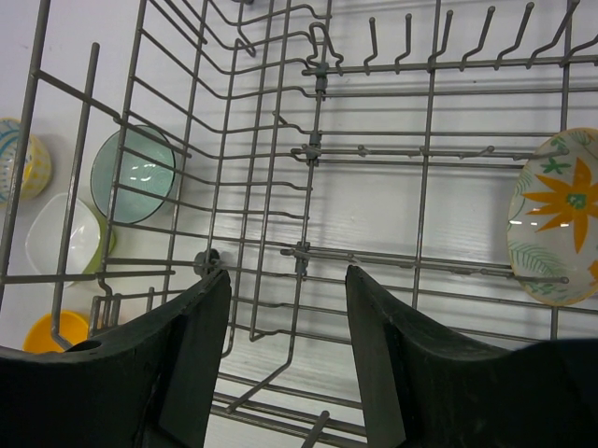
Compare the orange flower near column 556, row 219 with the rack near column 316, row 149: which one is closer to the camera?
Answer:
the orange flower
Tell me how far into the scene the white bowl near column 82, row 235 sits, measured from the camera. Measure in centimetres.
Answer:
~46.9 centimetres
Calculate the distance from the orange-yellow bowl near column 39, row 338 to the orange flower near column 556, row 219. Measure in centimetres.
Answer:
~54.1 centimetres
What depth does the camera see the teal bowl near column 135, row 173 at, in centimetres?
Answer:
~44.5 centimetres
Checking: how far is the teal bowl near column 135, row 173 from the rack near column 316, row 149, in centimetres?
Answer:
~23.0 centimetres
